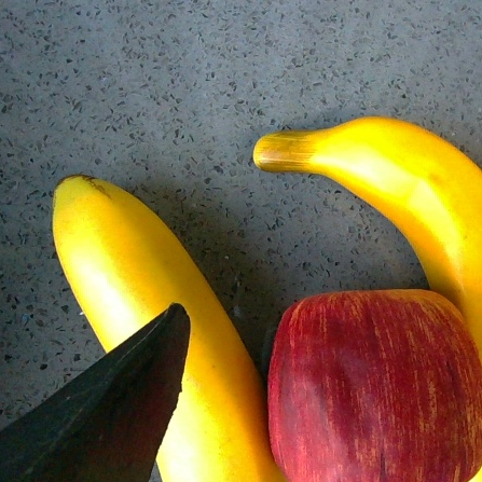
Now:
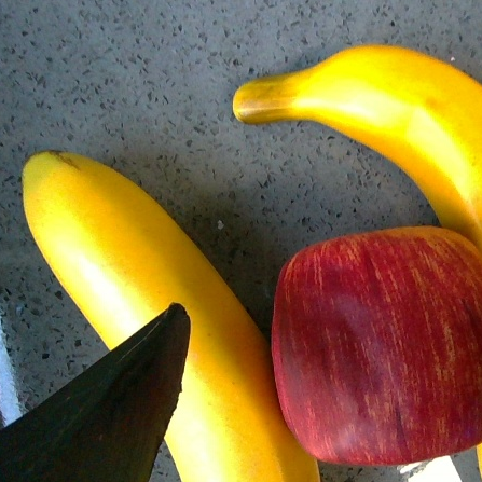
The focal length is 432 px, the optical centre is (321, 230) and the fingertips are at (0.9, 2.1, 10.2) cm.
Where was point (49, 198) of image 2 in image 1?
[77, 221]
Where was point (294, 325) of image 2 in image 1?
[296, 367]
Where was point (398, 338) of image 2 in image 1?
[389, 391]
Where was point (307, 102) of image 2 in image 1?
[323, 160]
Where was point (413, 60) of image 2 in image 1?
[421, 137]
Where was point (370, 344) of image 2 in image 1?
[364, 393]
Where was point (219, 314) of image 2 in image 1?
[222, 347]
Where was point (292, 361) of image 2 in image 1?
[290, 401]
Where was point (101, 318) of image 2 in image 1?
[112, 338]
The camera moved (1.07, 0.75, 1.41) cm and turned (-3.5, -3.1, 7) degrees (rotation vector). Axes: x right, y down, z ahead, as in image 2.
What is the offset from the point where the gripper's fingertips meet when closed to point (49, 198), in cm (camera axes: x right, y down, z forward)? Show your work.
Same point in image 1: (77, 221)
Lens distortion: small
Corrected for the turn = (77, 221) rotated by (3.5, 3.1, -7) degrees = (106, 223)
Shift in x = 106 − 49 = 57 px
Pixels from centre = 106 − 321 = -215 px
Depth = (focal length × move right − pixels from centre × move ahead) / shift = (432 × 1.07 − (-215) × 1.41) / 57 = (462.24 − (-303.15)) / 57 = 765.39 / 57 = 13.4 cm
Right of the camera ≈ -8.6 cm
Down from the camera ≈ -1.0 cm
Offset = (right, down, depth) − fingertips = (-8.6, -1.0, 13.4) − (0.9, 2.1, 10.2) = (-9.5, -3.1, 3.2) cm
Between the fingers? no
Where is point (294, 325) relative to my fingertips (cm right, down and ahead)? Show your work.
Same point in image 1: (296, 367)
Lens distortion: small
Corrected for the turn = (296, 367) rotated by (3.5, 3.1, -7) degrees = (335, 339)
Shift in x = 335 − 294 = 41 px
Pixels from centre = 335 − 321 = 14 px
Depth = (focal length × move right − pixels from centre × move ahead) / shift = (432 × 1.07 − 14 × 1.41) / 41 = (462.24 − 19.74) / 41 = 442.5 / 41 = 10.8 cm
Right of the camera = (x − centre x) × depth / focal length = (294 − 321) × 10.8 / 432 = -0.7 cm
Down from the camera = (y − centre y) × depth / focal length = (325 − 230) × 10.8 / 432 = 2.4 cm
Offset = (right, down, depth) − fingertips = (-0.7, 2.4, 10.8) − (0.9, 2.1, 10.2) = (-1.6, 0.3, 0.6) cm
Between the fingers? yes
